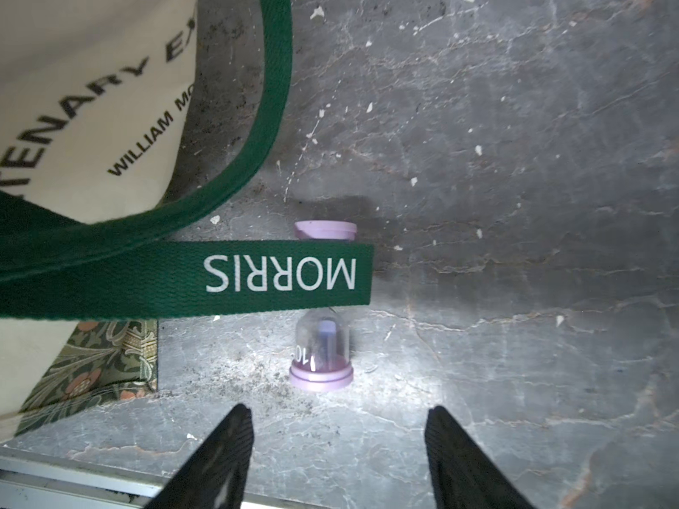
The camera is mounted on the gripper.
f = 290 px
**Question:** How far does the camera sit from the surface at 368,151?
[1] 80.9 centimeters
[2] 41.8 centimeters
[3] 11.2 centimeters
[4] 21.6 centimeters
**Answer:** 4

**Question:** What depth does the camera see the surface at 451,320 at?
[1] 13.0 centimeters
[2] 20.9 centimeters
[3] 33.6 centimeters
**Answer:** 2

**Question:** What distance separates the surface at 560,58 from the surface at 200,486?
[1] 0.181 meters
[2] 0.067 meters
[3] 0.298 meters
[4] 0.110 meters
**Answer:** 3

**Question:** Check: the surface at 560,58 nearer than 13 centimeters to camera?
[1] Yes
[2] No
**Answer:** 2

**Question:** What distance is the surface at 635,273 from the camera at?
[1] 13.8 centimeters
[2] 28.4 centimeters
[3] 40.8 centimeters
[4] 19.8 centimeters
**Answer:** 4

